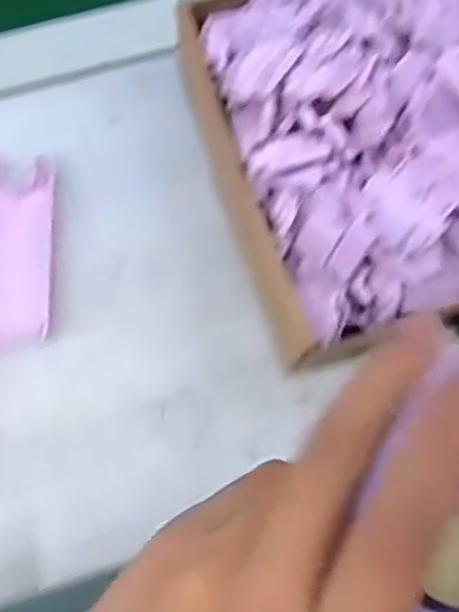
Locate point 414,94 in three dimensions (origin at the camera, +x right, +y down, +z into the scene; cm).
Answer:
(8.5, -9.7, 31.9)

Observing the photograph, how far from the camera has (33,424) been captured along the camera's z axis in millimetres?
392

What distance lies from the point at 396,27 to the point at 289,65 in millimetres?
53

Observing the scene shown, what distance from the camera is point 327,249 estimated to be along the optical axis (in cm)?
32.9

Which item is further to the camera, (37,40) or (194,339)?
(37,40)

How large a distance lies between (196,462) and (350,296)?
0.127 m

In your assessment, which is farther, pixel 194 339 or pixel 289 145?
pixel 194 339

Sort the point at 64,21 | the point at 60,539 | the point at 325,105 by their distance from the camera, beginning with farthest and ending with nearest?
the point at 64,21 → the point at 60,539 → the point at 325,105

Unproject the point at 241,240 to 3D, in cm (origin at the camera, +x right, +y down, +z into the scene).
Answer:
(0.7, -3.7, 39.7)

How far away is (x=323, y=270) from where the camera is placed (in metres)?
0.333

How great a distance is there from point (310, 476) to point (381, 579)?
2.7 cm

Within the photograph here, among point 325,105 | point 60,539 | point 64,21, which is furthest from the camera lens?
point 64,21

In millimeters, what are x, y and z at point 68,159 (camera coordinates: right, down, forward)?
(-93, -84, 407)

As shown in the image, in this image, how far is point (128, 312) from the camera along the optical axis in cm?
40.4

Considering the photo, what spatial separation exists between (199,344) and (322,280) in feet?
0.313

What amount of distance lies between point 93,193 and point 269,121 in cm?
12.7

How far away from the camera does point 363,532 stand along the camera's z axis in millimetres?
175

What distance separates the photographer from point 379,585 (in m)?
0.172

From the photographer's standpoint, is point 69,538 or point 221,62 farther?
point 69,538

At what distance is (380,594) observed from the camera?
171 mm

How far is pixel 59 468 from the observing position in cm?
39.1

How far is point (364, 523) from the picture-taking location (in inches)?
6.92

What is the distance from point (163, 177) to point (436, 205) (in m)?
0.164
